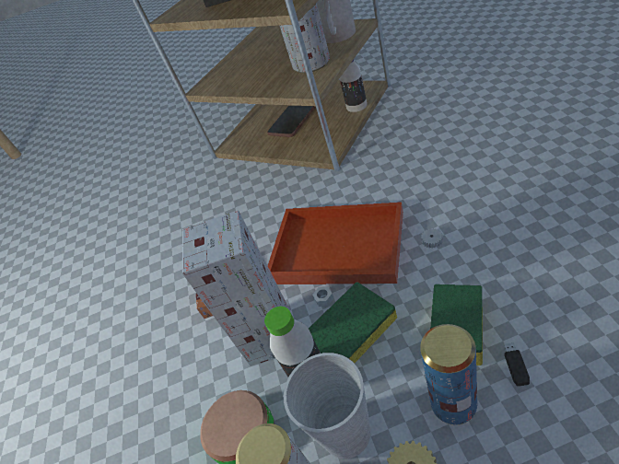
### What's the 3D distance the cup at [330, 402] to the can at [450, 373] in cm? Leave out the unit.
17.6

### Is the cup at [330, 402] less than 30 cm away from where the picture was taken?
no

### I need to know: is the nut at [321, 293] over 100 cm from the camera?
no

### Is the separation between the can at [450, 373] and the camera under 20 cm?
no

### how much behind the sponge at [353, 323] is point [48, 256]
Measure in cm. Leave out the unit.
33.6

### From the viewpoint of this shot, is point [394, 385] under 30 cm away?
no

